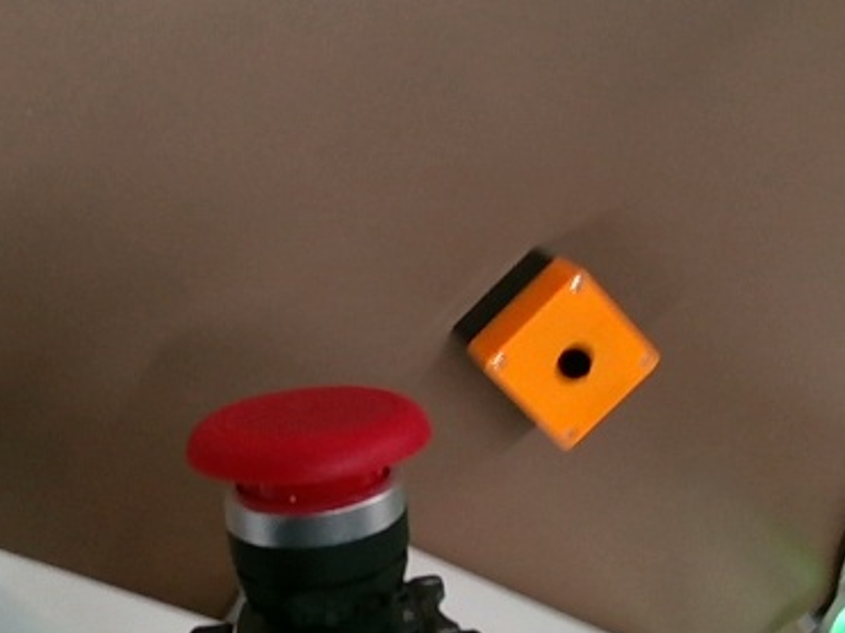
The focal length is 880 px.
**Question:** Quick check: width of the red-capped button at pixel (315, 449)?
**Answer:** Maybe 3.7 cm.

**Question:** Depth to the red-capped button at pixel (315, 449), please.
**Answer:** Somewhere near 13.5 cm.

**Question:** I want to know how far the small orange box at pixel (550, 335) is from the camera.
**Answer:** 47.8 cm from the camera.

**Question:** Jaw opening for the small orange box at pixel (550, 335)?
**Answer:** 9.8 cm or so.

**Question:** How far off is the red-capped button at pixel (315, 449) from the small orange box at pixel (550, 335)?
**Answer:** 35.7 cm

